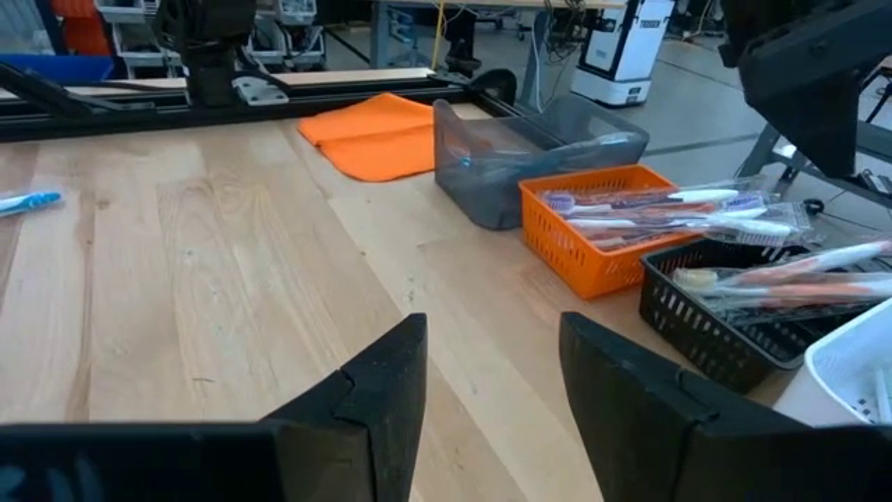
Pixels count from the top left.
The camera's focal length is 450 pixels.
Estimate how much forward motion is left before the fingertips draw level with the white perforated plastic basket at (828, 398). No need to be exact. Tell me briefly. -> Roughly 7 centimeters.
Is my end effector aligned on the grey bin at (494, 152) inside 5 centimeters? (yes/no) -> yes
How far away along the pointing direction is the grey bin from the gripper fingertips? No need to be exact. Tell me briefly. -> Still 30 centimeters.
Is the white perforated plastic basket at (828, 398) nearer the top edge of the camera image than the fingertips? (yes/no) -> No.
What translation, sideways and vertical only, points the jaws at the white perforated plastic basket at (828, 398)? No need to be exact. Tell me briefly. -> I'd say 16 centimeters to the right and 8 centimeters down.
